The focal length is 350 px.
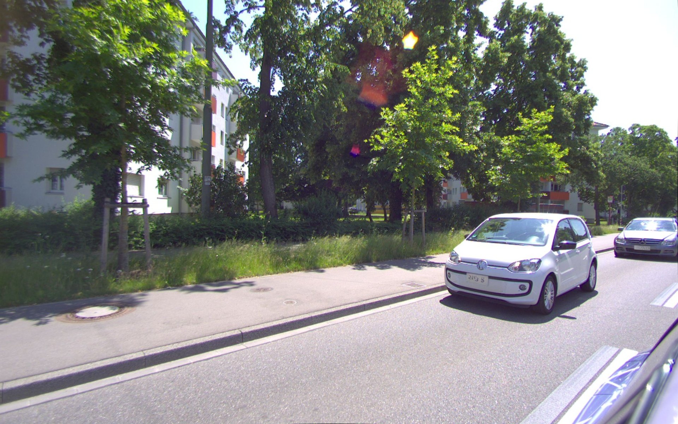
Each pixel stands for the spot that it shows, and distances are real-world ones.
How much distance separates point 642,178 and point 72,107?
48.4m

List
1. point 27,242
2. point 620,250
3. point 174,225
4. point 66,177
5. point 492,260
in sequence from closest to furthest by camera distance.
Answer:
point 492,260 → point 66,177 → point 27,242 → point 174,225 → point 620,250

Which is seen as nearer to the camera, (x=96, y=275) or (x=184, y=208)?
(x=96, y=275)

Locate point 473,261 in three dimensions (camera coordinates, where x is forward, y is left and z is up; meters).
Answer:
(5.73, -2.27, -0.84)

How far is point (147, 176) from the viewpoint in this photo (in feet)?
70.0

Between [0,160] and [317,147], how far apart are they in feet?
54.5

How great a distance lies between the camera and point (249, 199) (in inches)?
555

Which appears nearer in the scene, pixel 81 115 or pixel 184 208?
pixel 81 115

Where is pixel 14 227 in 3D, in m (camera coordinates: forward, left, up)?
(8.25, 7.54, -0.43)

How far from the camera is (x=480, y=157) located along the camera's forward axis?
19268mm

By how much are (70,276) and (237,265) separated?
2.67m

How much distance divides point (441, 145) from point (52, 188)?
18625mm

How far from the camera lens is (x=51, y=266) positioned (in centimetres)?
535

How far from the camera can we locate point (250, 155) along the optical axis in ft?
40.8

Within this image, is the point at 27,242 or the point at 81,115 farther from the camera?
the point at 27,242

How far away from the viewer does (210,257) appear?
7067 mm

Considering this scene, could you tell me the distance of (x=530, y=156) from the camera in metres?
16.3

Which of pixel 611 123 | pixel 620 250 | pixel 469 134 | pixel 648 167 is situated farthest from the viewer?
pixel 611 123

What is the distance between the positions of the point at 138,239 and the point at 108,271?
13.6 feet

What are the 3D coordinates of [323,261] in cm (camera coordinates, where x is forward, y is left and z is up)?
(809, 25, -119)

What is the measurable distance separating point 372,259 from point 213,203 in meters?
7.19

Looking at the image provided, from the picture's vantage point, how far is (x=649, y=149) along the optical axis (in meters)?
43.0

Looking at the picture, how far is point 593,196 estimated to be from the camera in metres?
42.7
